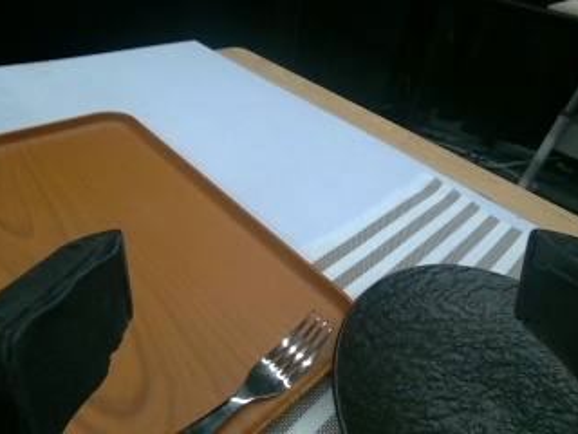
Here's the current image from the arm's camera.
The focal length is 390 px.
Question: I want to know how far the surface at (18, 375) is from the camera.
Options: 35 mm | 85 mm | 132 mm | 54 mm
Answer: 54 mm

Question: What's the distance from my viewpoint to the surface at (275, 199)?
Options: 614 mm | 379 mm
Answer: 379 mm

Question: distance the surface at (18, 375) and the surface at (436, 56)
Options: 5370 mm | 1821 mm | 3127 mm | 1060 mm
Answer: 1821 mm

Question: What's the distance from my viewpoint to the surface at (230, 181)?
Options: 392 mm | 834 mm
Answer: 392 mm

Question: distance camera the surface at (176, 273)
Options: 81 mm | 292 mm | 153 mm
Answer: 292 mm

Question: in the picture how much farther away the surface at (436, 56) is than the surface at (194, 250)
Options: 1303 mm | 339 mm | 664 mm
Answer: 1303 mm

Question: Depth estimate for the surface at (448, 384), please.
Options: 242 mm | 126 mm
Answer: 242 mm

